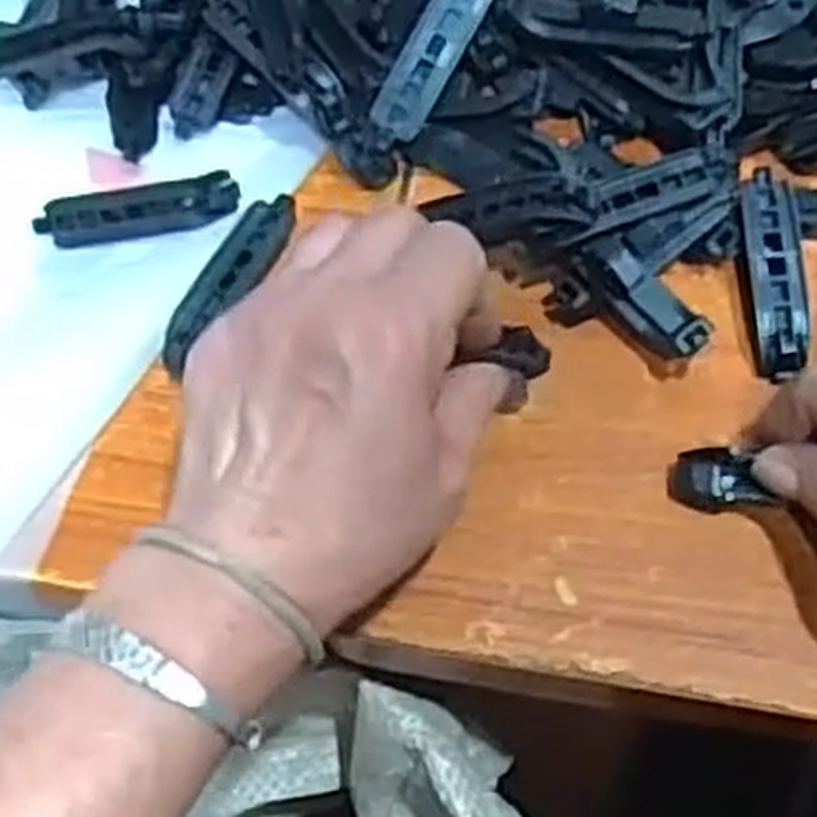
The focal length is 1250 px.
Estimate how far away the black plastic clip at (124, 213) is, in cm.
46.0
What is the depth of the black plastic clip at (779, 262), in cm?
43.3
